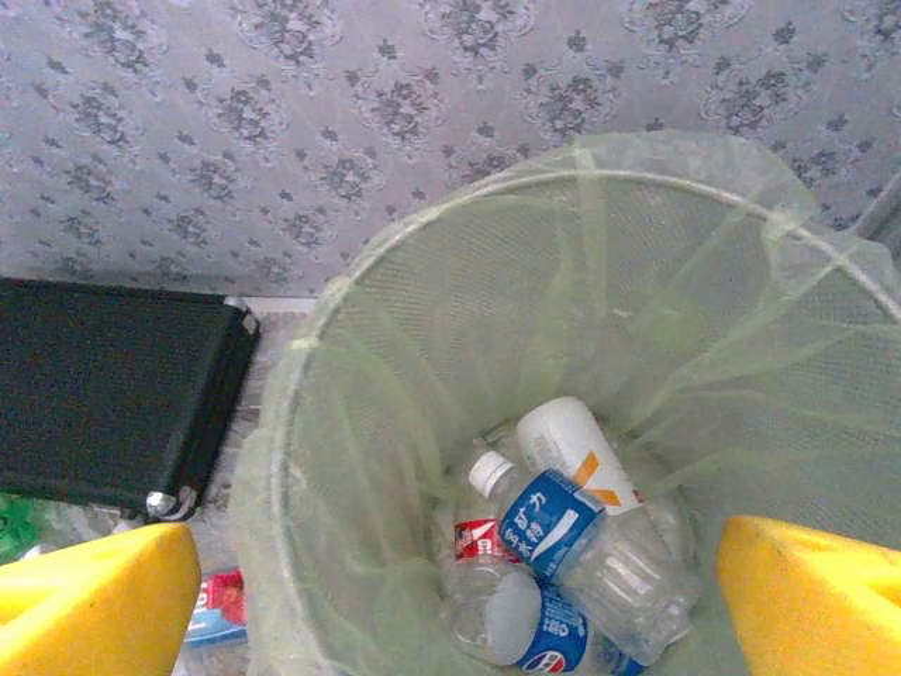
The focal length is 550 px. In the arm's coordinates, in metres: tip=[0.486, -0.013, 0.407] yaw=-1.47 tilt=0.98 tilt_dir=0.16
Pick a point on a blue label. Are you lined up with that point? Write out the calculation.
Blue label: at (552, 513)
Spot straight below the gripper: (501, 630)
Gap right in the image ≈ 0.038 m
Gap up in the image ≈ 0.066 m
Image right, in the arm's axes = (cos(yaw), sin(yaw)) = (cos(-1.47), sin(-1.47)) = (0.101, -0.995)
Image up, in the arm's axes = (-sin(yaw), cos(yaw)) = (0.995, 0.101)
Move = gap right × image right + gap up × image up = 0.038 × (0.101, -0.995) + 0.066 × (0.995, 0.101) = (0.070, -0.031) m
New position = tip + move = (0.486, -0.013) + (0.070, -0.031) = (0.556, -0.044) m
Length of the move = √(0.070² + (-0.031)²) = 0.077 m
Lined up (within 0.02 m)? 0.077 ≥ 0.02, so no
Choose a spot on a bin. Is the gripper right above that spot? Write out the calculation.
Bin: at (655, 278)
Spot straight below the gripper: (501, 630)
Gap right in the image ≈ 0.099 m
Gap up in the image ≈ 0.166 m
Image right, in the arm's axes = (cos(yaw), sin(yaw)) = (cos(-1.47), sin(-1.47)) = (0.101, -0.995)
Image up, in the arm's axes = (-sin(yaw), cos(yaw)) = (0.995, 0.101)
Move = gap right × image right + gap up × image up = 0.099 × (0.101, -0.995) + 0.166 × (0.995, 0.101) = (0.175, -0.082) m
New position = tip + move = (0.486, -0.013) + (0.175, -0.082) = (0.661, -0.095) m
Length of the move = √(0.175² + (-0.082)²) = 0.193 m
Lined up (within 0.02 m)? 0.193 ≥ 0.02, so no
